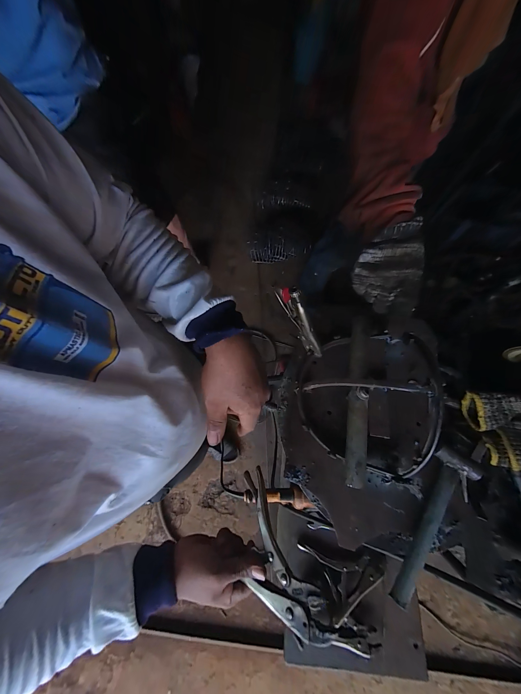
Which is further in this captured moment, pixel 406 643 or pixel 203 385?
pixel 406 643

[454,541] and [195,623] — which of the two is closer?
[454,541]

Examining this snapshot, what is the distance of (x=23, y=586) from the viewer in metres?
0.254

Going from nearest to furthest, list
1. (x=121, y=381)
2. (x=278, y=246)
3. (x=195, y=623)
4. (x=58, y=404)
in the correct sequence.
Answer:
1. (x=58, y=404)
2. (x=121, y=381)
3. (x=195, y=623)
4. (x=278, y=246)

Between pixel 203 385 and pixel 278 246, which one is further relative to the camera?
pixel 278 246

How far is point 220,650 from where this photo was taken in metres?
0.946

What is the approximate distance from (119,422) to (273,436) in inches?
42.54

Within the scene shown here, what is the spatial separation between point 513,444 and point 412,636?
1.836ft

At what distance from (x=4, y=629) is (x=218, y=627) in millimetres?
1122

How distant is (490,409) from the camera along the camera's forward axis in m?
0.405

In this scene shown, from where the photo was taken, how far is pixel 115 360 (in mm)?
209

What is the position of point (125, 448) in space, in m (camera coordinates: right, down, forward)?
(-0.131, 0.099, 0.236)

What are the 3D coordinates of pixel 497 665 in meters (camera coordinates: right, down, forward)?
(0.945, 1.270, 0.961)

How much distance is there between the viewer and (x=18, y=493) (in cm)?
15.1

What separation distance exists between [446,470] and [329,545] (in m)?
0.413

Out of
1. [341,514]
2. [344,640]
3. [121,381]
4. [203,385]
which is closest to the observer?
[121,381]

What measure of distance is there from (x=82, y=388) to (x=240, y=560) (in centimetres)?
28.0

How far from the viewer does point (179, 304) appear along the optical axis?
268mm

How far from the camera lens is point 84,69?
587mm

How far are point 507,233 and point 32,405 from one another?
94.63 inches

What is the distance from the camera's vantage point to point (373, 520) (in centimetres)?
39.5

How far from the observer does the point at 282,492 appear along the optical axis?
64.5cm

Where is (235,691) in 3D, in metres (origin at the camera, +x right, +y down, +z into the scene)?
(-0.094, 1.313, 0.920)
